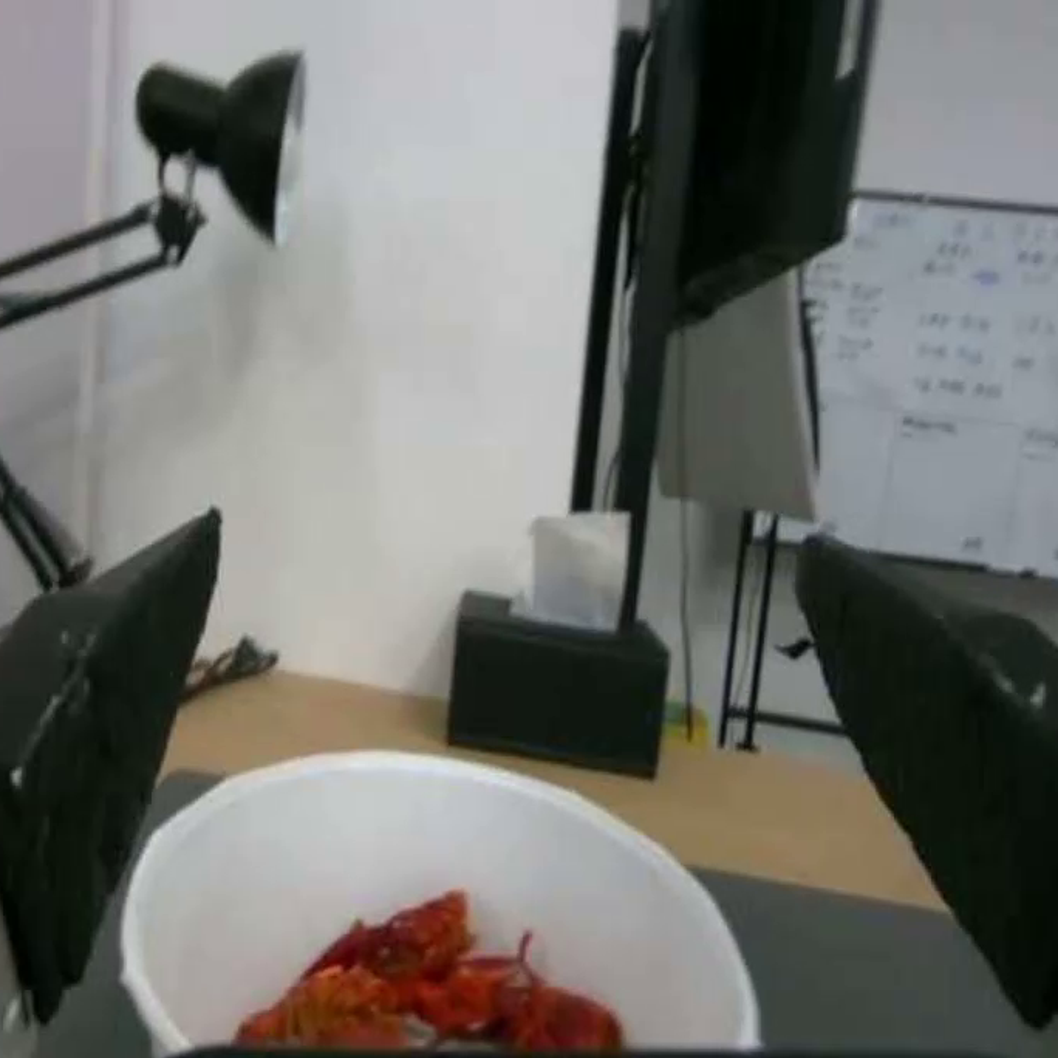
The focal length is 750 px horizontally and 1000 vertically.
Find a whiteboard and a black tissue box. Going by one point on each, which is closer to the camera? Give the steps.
Whiteboard: pixel (1003, 345), depth ≈ 262.5 cm
Black tissue box: pixel (543, 690), depth ≈ 70.1 cm
Compare the depths: 70.1 < 262.5
Closer to the camera: black tissue box
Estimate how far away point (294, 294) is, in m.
0.82
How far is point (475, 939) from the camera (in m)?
0.38
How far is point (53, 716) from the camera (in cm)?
7.9
